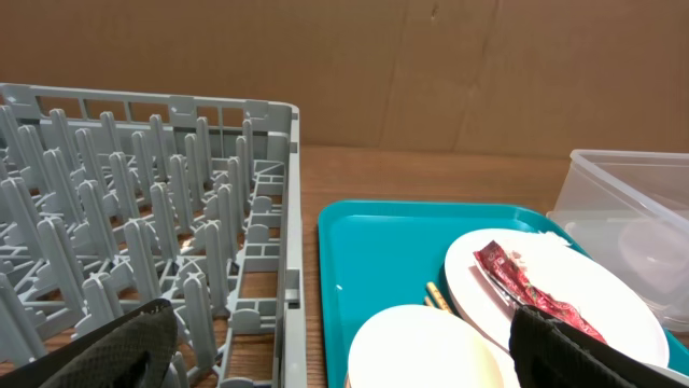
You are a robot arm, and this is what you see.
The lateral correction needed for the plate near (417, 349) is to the right.
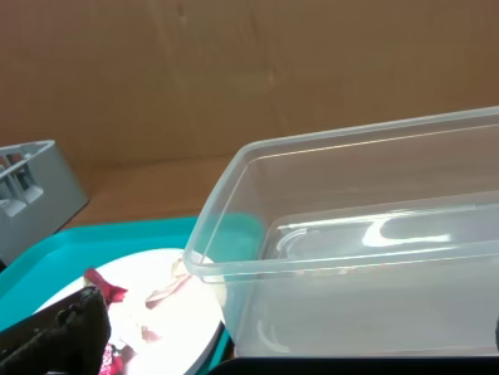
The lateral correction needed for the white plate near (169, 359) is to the left.
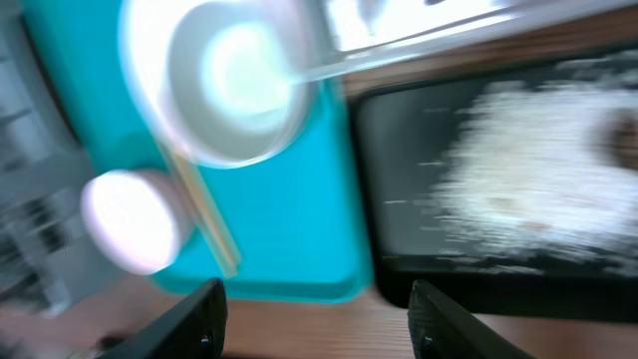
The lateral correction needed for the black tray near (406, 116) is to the right.
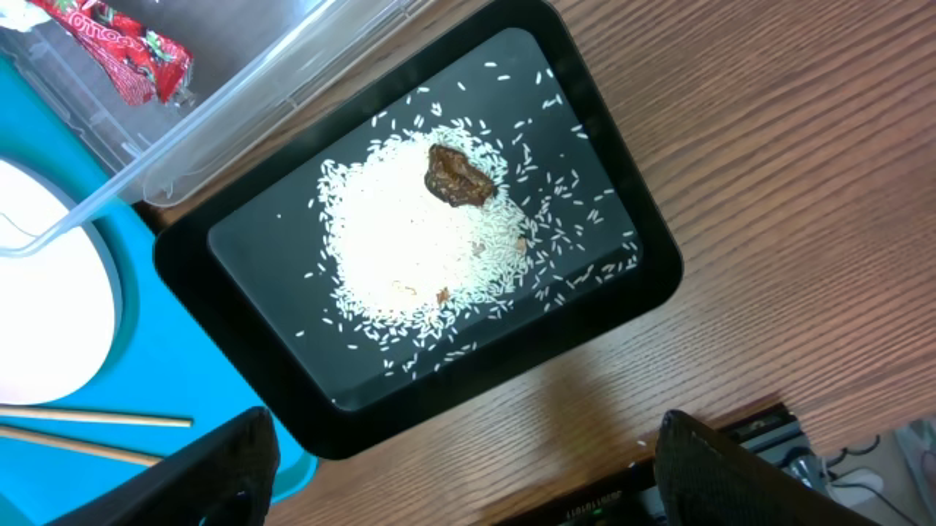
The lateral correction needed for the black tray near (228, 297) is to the left.
